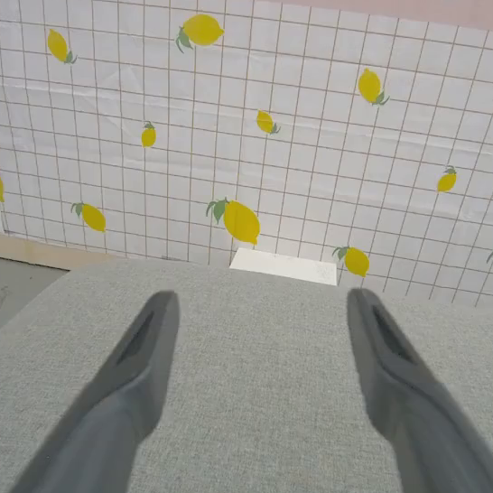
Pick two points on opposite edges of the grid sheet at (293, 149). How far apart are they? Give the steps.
True span ≈ 45.4 cm
Edges: (278, 251), (314, 8)
Apparent span = √((314 - 278)² + (251 - 8)²) = 246 px
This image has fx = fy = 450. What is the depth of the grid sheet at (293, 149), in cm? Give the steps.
Distance from the camera = focal length × true span / apparent span = 450 × 45.4 / 246 = 83.0 cm
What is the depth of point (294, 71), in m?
0.79
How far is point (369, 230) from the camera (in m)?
0.90
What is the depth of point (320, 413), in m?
0.28
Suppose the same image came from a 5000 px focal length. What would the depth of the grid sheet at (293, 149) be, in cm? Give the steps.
Distance from the camera = focal length × true span / apparent span = 5000 × 45.4 / 246 = 922.8 cm
